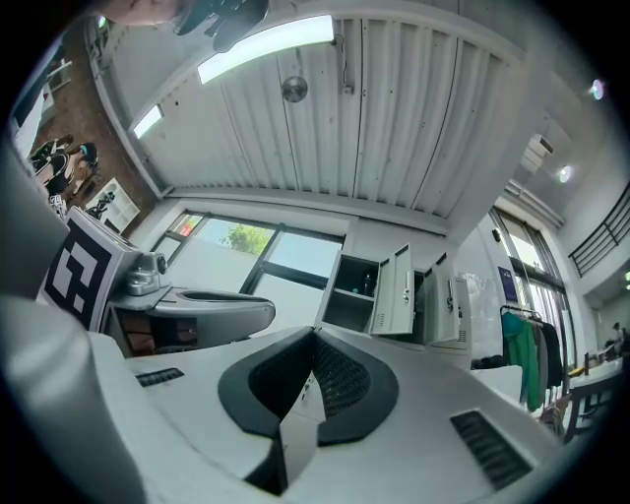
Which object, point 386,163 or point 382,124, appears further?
point 386,163

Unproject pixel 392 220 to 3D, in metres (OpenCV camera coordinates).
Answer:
(0.882, -0.365, 1.563)

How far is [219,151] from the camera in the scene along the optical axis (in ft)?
5.383

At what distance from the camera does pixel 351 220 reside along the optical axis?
1.659 meters

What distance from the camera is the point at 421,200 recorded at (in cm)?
142.1

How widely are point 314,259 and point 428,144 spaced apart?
1690 mm

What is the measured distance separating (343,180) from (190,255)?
249.8 centimetres

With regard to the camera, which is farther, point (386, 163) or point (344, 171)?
point (344, 171)

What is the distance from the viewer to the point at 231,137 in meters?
1.443

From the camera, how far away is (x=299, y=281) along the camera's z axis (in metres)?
1.586

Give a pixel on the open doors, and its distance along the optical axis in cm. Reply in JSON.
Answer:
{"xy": [398, 289], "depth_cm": 59.2}

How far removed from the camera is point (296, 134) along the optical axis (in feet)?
4.231

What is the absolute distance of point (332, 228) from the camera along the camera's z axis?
1841mm

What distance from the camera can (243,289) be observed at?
149.6cm

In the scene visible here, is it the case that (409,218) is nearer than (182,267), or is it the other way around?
(409,218)

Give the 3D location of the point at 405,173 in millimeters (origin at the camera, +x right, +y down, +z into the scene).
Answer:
(916, -796, 1272)

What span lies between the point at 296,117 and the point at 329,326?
68.71 inches

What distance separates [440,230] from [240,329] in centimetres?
202.5
